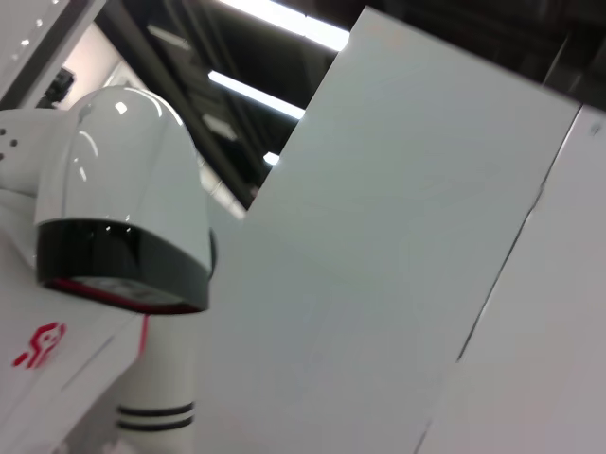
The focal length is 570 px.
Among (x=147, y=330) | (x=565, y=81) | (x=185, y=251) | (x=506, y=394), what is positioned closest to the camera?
(x=185, y=251)

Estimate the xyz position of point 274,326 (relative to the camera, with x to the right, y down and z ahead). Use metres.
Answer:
(-0.054, 0.151, 0.883)

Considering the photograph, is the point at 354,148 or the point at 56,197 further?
the point at 354,148

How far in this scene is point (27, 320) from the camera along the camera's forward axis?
0.938 ft

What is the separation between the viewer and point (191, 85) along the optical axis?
4.225 m

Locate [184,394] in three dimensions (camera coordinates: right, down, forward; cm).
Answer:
(-11.1, 14.8, 51.4)

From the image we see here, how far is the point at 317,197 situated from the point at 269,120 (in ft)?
11.944

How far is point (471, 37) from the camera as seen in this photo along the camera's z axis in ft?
9.906

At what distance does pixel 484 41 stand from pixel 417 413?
2.605 m

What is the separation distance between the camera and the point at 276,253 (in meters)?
0.907

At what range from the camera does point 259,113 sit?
4415 mm

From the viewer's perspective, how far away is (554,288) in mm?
851

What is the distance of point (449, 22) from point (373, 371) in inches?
102.04

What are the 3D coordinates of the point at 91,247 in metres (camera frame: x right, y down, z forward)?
(-0.094, 0.008, 0.249)

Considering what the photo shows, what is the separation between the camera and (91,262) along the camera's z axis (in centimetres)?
24.7

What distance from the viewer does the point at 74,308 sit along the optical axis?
31.7 cm

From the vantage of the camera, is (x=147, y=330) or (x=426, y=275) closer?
(x=147, y=330)

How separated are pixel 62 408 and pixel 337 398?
1.728 feet

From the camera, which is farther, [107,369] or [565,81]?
[565,81]

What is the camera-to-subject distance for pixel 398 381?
84.7 centimetres

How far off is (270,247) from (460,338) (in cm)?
32.0

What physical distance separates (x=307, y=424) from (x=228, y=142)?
414.2 cm

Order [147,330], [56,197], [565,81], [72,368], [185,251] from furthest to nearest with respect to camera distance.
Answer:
1. [565,81]
2. [147,330]
3. [72,368]
4. [185,251]
5. [56,197]
